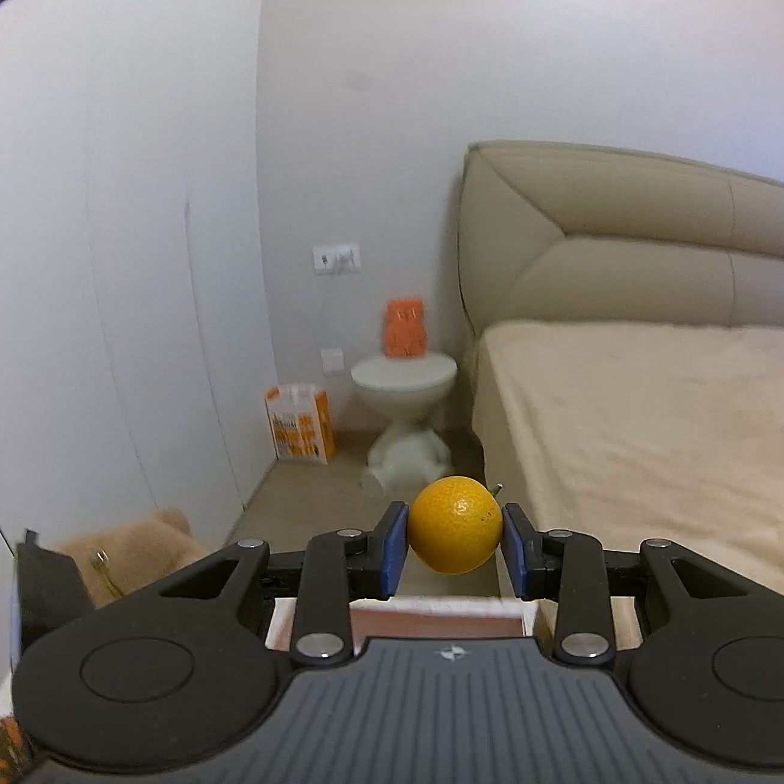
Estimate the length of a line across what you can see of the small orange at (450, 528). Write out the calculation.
True size ~ 2.8 cm
Endpoints: (420, 559), (488, 491)
Size in the image = sqrt((488 - 420)**2 + (559 - 491)**2) = 96 px
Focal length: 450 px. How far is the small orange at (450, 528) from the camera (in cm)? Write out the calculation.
Depth = focal length * true size / size in the image = 450 * 2.8 / 96 = 13.1 cm
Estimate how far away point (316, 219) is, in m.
1.425
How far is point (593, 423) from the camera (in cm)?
70.7
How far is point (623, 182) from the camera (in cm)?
120.4
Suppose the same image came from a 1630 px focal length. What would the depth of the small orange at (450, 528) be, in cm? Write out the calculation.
Depth = focal length * true size / size in the image = 1630 * 2.8 / 96 = 47.5 cm
